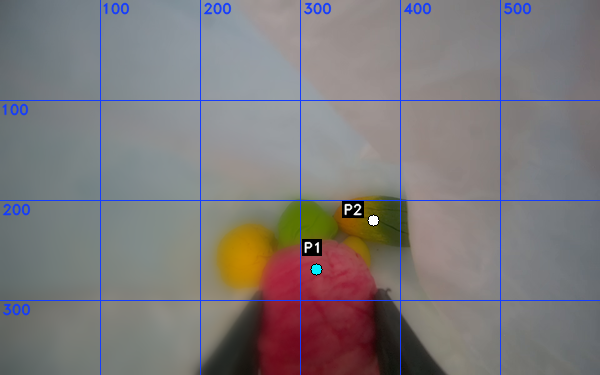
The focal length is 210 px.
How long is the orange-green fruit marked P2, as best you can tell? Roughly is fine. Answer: 84 millimetres
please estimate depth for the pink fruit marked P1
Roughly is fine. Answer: 88 millimetres
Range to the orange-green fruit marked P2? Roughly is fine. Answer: 244 millimetres
